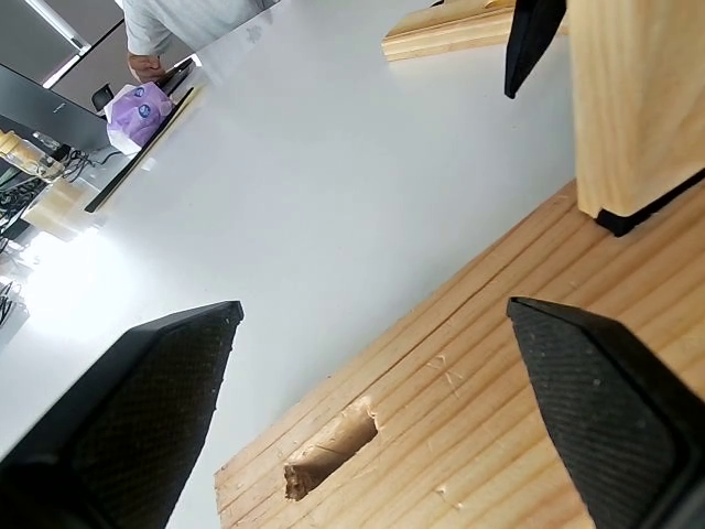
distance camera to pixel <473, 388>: 4.6 in
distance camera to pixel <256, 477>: 5.5 in
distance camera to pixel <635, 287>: 4.3 in
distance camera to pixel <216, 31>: 38.3 in
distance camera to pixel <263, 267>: 9.0 in
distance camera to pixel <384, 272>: 6.9 in
